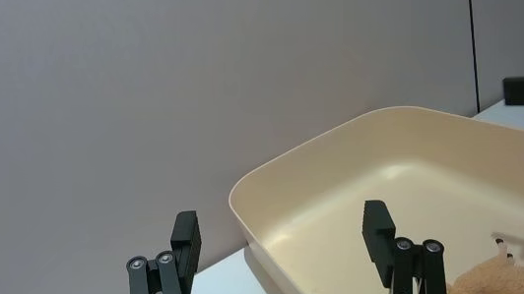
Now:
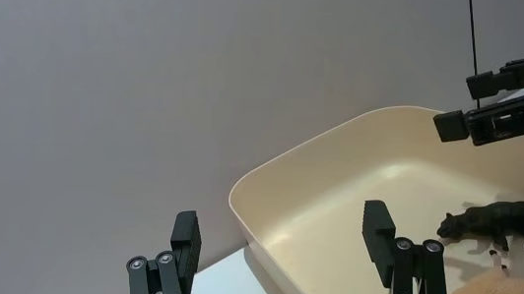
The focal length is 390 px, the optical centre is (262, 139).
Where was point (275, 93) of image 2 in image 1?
[275, 94]
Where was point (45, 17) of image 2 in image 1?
[47, 17]
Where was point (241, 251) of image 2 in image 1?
[241, 251]
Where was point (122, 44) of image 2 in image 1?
[123, 44]
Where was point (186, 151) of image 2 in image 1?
[186, 151]
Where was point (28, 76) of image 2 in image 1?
[29, 75]
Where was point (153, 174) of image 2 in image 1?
[153, 174]
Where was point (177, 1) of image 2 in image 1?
[177, 2]
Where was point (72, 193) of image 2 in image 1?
[73, 192]
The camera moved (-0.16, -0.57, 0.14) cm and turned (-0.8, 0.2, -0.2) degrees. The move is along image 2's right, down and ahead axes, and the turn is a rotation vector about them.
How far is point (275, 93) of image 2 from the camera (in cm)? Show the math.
Match in image 1: (275, 94)
Lens distortion: small
With the camera's turn undone = (275, 94) rotated by (0.8, -0.2, 0.2) degrees = (274, 89)
Shift in y = 89 − 93 = -4 px, too small to triangulate
Depth by eye ≈ 40.8 cm
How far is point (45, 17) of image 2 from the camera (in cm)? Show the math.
Match in image 1: (47, 17)
Lens distortion: small
With the camera's turn undone = (47, 17) rotated by (0.8, -0.2, 0.2) degrees = (45, 10)
Shift in y = 10 − 17 = -7 px, too small to triangulate
Depth by eye ≈ 29.2 cm
